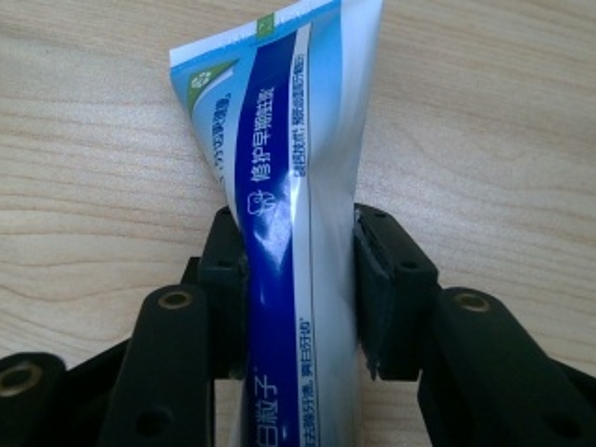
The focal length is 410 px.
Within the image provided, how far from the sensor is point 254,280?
7.9 cm

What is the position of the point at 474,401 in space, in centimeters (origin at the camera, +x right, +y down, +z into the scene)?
(2.4, 2.4, 5.6)

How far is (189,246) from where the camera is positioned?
0.11 meters

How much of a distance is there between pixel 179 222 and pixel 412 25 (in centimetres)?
9.7

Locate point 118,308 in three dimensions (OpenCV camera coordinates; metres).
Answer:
(-0.050, 0.024, 0.109)

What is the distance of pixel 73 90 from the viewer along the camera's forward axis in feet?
0.39

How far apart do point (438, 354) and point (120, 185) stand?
9.4 cm

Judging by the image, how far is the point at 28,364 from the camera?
0.184 ft

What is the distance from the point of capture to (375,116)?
0.414 ft

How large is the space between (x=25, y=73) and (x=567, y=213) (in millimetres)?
170

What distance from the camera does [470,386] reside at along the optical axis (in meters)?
0.06

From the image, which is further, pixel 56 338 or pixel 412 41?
pixel 412 41

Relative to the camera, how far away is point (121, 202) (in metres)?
0.11

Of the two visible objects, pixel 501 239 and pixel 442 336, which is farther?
pixel 501 239

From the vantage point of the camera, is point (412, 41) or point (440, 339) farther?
point (412, 41)

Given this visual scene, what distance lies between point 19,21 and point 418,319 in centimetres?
14.6

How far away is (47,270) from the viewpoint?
0.356 feet
